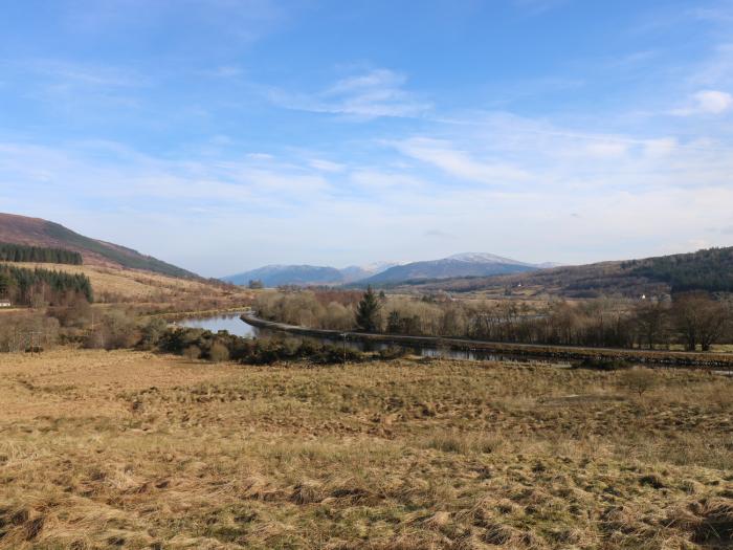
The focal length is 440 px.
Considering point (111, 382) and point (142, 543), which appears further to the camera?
point (111, 382)

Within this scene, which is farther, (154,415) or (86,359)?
(86,359)

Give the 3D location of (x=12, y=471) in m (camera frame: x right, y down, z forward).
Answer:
(-7.85, 4.36, 9.85)

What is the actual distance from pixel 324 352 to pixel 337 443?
120 ft

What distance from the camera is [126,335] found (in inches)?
2437

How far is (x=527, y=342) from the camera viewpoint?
7162cm

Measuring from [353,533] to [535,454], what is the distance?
22.5 feet

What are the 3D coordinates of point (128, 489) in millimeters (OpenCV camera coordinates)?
(-4710, 4245, 8797)

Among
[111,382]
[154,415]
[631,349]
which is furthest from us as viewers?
[631,349]

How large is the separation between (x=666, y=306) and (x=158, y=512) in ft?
233

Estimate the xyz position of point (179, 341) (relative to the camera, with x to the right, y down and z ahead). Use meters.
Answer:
(-23.58, 8.32, 56.12)

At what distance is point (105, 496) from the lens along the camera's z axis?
841 cm

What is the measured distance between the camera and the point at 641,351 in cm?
5666

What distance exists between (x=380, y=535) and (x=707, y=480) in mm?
6785

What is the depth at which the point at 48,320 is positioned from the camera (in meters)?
63.3

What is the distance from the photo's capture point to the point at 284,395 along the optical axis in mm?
27703

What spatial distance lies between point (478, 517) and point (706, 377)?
38578mm

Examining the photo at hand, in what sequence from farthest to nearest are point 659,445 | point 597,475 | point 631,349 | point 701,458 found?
point 631,349 → point 659,445 → point 701,458 → point 597,475

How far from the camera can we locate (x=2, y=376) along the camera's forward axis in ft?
111

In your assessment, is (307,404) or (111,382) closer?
(307,404)

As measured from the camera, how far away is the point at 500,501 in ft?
24.6

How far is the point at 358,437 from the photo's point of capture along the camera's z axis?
1709 centimetres

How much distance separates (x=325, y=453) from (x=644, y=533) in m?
7.84
